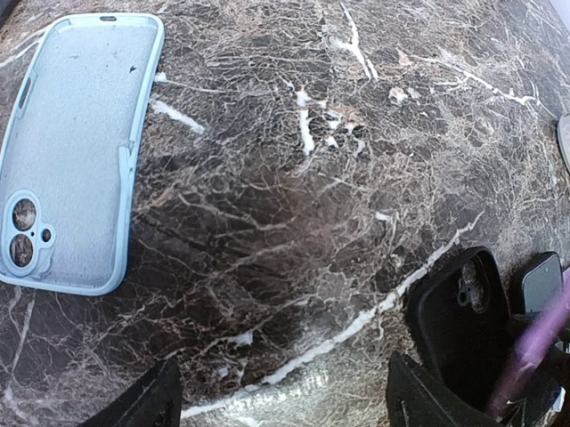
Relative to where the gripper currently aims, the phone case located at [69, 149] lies 10 cm left and 7 cm up.
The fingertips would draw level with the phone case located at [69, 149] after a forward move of 6 cm.
